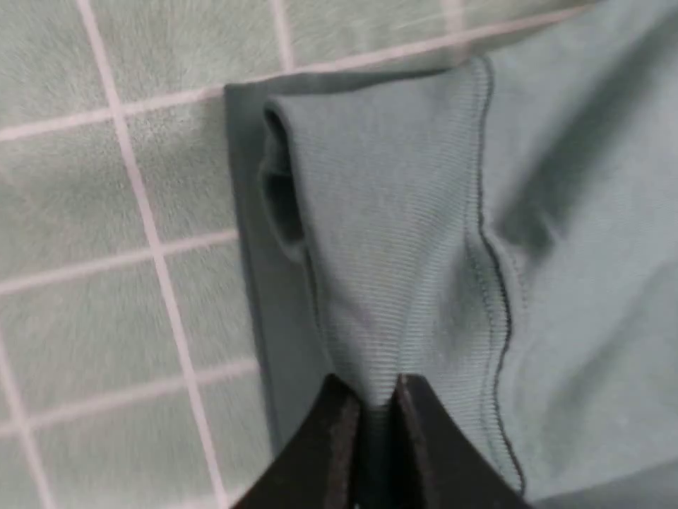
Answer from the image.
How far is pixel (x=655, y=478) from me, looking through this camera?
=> It's roughly 19.4 centimetres from the lens.
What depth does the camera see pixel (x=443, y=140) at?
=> 15.8 centimetres from the camera.
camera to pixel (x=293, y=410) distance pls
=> Pixel (x=293, y=410) sits about 18.2 centimetres away.
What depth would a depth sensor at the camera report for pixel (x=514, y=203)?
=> About 16.8 centimetres.
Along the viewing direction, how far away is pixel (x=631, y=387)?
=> Pixel (x=631, y=387) sits about 18.5 centimetres away.
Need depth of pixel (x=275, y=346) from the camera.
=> 18.0 centimetres or so.
